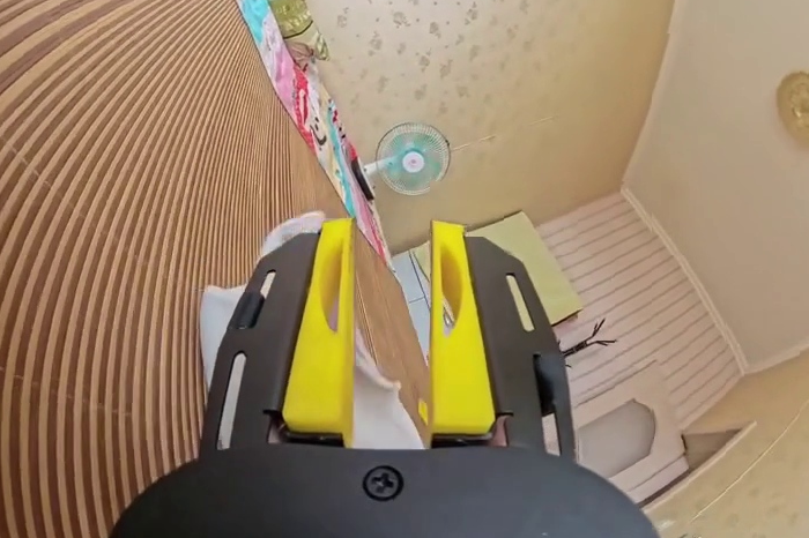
Input: What's the camera depth reading for the teal fan at (x=410, y=157)? Measure in centimetres. Roughly is fine. Just the number.
Output: 196
Input: Judging by the image, how wide do you think the teal fan at (x=410, y=157) is? Measure in centimetres. Roughly is fine. Just the number.
Output: 45
